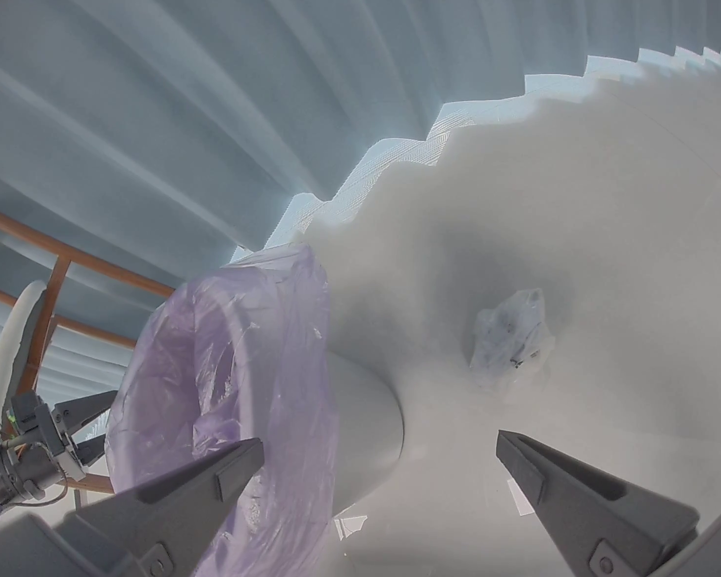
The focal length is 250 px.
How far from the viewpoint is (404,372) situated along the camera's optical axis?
1.030ft

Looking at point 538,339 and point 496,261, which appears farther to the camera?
point 496,261

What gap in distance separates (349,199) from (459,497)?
52.9cm

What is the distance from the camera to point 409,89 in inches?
14.86

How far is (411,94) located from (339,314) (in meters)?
0.399

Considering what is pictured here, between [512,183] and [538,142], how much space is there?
11.4 centimetres

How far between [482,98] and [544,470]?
0.597 meters

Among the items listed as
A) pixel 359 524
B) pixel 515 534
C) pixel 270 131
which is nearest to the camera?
pixel 515 534

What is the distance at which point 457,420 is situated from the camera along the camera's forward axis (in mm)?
255

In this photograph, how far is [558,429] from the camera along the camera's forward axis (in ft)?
0.637

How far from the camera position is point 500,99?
15.85 inches

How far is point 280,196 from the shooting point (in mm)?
558

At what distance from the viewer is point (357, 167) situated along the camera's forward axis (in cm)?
52.7

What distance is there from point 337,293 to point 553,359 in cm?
33.0

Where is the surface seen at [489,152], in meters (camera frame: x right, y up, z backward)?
(0.218, 0.242, -0.385)

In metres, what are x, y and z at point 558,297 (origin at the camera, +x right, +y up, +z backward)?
(0.234, -0.005, -0.249)

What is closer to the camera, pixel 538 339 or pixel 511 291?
pixel 538 339

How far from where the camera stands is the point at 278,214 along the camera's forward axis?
569mm

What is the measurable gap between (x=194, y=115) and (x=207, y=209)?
0.580 feet

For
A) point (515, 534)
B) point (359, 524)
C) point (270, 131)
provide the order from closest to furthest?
1. point (515, 534)
2. point (359, 524)
3. point (270, 131)

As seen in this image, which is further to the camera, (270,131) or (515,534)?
(270,131)

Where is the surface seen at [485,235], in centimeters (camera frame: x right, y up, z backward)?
(17.4, 7.7, -33.0)

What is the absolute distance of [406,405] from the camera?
29.4 cm
